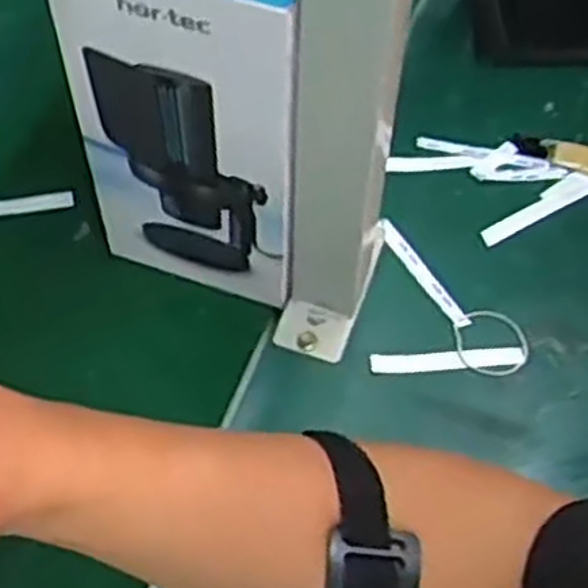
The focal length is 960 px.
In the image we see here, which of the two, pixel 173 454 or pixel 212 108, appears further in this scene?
pixel 212 108

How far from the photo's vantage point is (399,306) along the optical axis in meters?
0.58

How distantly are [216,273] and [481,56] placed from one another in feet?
0.89

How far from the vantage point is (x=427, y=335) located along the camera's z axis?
1.863ft

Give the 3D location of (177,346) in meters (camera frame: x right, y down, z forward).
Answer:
(-0.074, 0.034, 0.615)

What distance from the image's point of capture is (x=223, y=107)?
1.444 feet

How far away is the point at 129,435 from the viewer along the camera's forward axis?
0.35 m

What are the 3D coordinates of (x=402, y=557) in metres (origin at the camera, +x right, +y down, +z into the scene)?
(0.042, 0.101, 0.374)

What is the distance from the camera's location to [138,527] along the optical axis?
0.34 metres

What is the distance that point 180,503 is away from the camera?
1.164 feet

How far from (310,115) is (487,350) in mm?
197

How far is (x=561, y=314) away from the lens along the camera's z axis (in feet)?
1.88

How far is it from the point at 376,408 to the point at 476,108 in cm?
24.4

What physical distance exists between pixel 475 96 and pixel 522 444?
26.6 cm

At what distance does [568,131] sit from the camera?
0.65 meters

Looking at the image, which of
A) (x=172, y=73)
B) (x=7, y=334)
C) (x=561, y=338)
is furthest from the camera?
(x=7, y=334)

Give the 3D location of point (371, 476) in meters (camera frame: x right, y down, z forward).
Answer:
(0.031, 0.073, 0.389)

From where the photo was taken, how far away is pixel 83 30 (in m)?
0.43

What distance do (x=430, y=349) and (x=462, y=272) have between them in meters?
0.06

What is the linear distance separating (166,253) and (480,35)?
297 mm

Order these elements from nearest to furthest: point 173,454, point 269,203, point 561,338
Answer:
point 173,454, point 269,203, point 561,338

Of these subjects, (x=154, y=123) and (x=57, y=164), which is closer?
(x=154, y=123)

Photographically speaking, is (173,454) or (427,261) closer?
(173,454)
